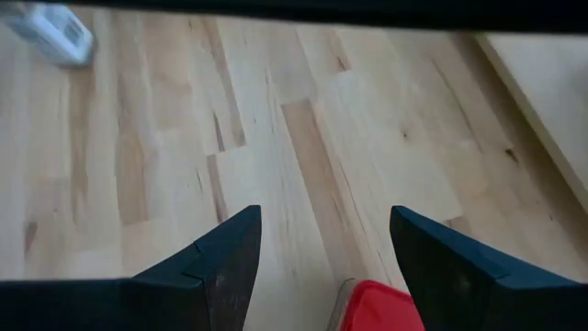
So how far is the surface at (259, 187) from the surface at (417, 53)?
(A) 3 in
(B) 5 in
(C) 9 in
C
What distance is the surface at (405, 217) from the camera at?
(A) 2 in
(B) 4 in
B
If I'm looking through this camera, how far away is the surface at (259, 187)?
(A) 11 in
(B) 24 in
A
Which has the larger depth value, the surface at (433, 199) or the surface at (417, 53)?
(A) the surface at (433, 199)
(B) the surface at (417, 53)
B
Judge whether the surface at (292, 132) lies more than 7.8 in away from the camera.
(A) No
(B) Yes
B
